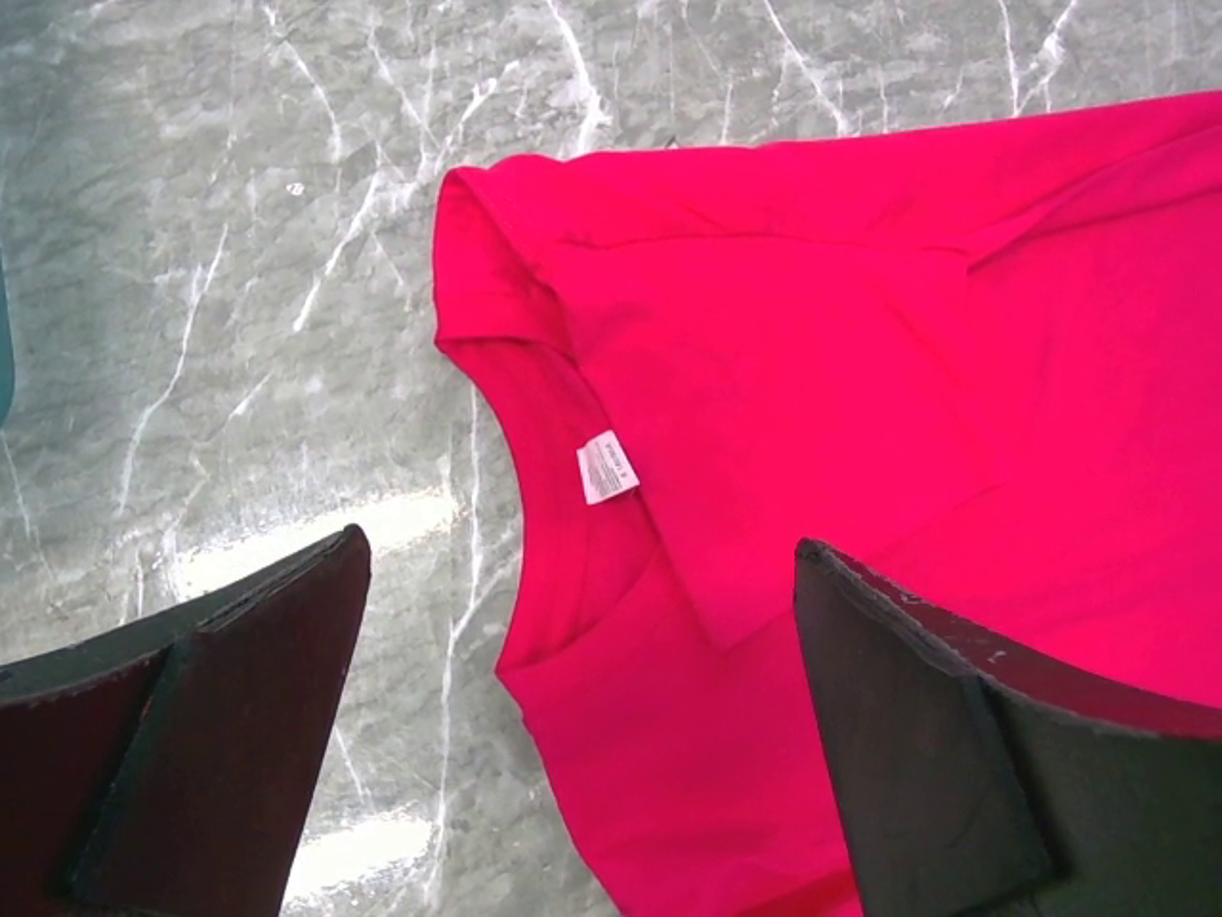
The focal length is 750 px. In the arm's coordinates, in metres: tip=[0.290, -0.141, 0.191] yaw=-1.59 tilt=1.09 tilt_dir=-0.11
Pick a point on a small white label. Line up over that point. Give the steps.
Small white label: pixel (608, 476)
Where the gripper would land: (528, 587)
Offset right in the picture: about 0.030 m
Offset up in the picture: about 0.046 m
Picture right, in the arm's axes = (cos(yaw), sin(yaw)) = (cos(-1.59), sin(-1.59)) = (-0.019, -1.000)
Picture up, in the arm's axes = (-sin(yaw), cos(yaw)) = (1.000, -0.019)
Move = offset right * picture right + offset up * picture up = 0.030 * (-0.019, -1.000) + 0.046 * (1.000, -0.019) = (0.045, -0.031) m
New position = tip + move = (0.290, -0.141) + (0.045, -0.031) = (0.335, -0.172) m
Length of the move = sqrt(0.045^2 + (-0.031)^2) = 0.055 m
Lined up before the move (within 0.02 m)? 0.055 >= 0.02, so no
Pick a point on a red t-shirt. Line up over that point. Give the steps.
Red t-shirt: pixel (927, 352)
Where the gripper would land: (528, 587)
Offset right in the picture: about 0.187 m
Offset up in the picture: about 0.115 m
Picture right, in the arm's axes = (cos(yaw), sin(yaw)) = (cos(-1.59), sin(-1.59)) = (-0.019, -1.000)
Picture up, in the arm's axes = (-sin(yaw), cos(yaw)) = (1.000, -0.019)
Move = offset right * picture right + offset up * picture up = 0.187 * (-0.019, -1.000) + 0.115 * (1.000, -0.019) = (0.111, -0.189) m
New position = tip + move = (0.290, -0.141) + (0.111, -0.189) = (0.401, -0.330) m
Length of the move = sqrt(0.111^2 + (-0.189)^2) = 0.219 m
Lined up before the move (within 0.02 m)? 0.219 >= 0.02, so no
